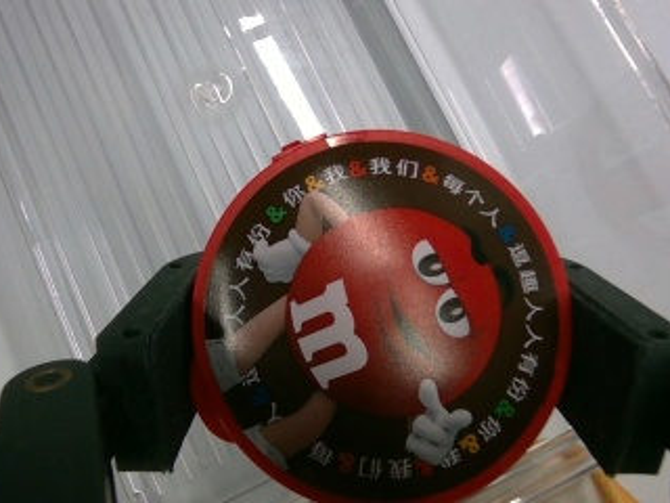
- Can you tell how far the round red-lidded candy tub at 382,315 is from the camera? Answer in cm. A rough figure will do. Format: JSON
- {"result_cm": 7}
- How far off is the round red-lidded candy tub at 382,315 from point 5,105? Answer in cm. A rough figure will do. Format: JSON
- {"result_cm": 16}
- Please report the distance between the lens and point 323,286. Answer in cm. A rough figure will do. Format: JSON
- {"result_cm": 7}
